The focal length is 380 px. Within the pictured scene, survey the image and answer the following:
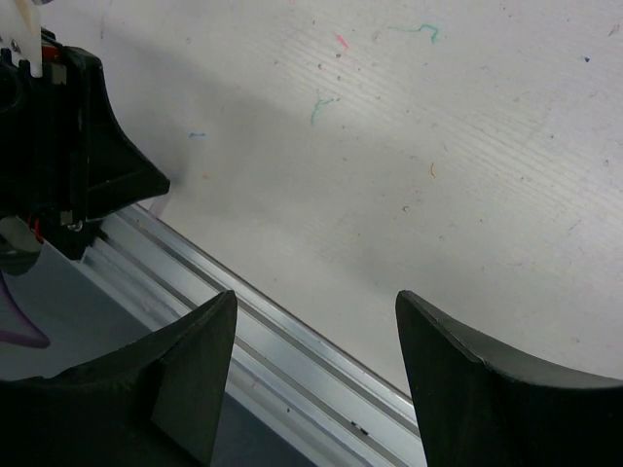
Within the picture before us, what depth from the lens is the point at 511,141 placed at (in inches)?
9.67

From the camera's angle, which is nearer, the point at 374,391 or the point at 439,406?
the point at 439,406

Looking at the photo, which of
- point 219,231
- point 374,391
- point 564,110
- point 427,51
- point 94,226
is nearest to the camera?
point 564,110

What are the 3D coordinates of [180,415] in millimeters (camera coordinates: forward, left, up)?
(89, 33, -41)

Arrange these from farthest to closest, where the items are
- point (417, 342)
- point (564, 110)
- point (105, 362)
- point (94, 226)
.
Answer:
point (94, 226), point (564, 110), point (417, 342), point (105, 362)

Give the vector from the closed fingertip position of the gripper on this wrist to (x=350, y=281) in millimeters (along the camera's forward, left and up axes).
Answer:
(136, -25, -13)

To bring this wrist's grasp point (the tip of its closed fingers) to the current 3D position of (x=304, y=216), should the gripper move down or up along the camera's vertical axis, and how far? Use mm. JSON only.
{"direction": "up", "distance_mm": 36}

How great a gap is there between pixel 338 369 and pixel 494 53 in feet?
0.802

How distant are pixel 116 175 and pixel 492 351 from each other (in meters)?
0.252

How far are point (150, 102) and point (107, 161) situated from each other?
11.6 cm

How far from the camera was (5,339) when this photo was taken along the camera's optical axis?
0.407m

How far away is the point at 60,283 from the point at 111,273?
6.8 cm

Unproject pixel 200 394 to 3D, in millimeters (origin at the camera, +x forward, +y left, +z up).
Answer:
(103, 32, -42)

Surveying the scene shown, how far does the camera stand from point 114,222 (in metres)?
0.354

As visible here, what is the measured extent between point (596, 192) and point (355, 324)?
17.8 centimetres

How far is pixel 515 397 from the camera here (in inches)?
2.35

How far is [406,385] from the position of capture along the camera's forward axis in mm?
276

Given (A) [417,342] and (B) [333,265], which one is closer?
(A) [417,342]

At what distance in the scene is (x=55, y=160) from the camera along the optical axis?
0.675ft

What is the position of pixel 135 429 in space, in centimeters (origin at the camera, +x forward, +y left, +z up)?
(6.8, 3.3, -3.4)

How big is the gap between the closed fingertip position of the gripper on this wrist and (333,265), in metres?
0.141

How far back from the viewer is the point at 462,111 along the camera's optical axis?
0.254 meters

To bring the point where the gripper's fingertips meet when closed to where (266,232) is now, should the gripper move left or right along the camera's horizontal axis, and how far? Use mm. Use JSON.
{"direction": "left", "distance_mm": 41}

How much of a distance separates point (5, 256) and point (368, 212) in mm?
384

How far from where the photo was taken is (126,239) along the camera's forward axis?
35.1 cm

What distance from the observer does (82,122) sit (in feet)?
0.678

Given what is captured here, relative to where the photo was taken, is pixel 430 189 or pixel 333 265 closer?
pixel 430 189
